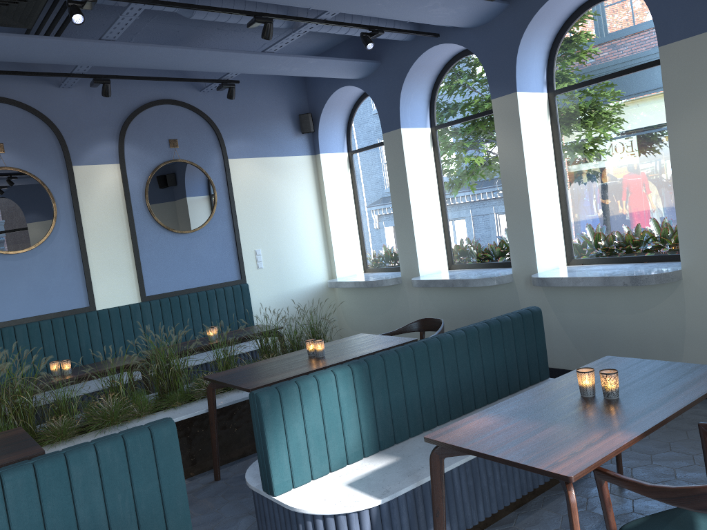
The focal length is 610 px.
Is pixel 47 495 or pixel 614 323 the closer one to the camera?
pixel 47 495

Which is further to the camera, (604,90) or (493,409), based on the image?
(604,90)

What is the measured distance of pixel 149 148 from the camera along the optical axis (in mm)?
6873

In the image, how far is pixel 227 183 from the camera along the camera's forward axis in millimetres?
7426

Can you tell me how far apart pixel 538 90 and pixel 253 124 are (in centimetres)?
355

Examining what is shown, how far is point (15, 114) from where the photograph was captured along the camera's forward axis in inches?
239

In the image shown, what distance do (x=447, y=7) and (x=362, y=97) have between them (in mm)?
2897

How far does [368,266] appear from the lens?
334 inches

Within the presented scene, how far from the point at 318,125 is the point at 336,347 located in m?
4.18

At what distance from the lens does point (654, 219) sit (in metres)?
5.29

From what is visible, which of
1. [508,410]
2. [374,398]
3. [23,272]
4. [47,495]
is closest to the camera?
[47,495]

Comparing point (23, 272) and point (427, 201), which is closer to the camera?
point (23, 272)

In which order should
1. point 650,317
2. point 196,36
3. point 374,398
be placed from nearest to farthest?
point 374,398 < point 650,317 < point 196,36

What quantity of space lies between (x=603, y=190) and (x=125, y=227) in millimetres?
4906

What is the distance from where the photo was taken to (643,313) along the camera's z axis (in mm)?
4964

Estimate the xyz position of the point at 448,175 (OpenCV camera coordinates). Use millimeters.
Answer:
(1097, -1033, 7075)

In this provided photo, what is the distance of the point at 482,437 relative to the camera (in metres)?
2.46

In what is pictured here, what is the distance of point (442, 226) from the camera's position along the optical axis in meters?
7.22

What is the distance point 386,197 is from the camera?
7979 millimetres

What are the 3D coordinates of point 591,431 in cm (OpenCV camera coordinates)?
(92, 64, 236)

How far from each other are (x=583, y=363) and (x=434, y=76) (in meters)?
3.54

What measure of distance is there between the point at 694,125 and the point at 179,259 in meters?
5.26

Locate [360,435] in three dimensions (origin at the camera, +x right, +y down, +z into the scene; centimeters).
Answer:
(3, 89, 319)
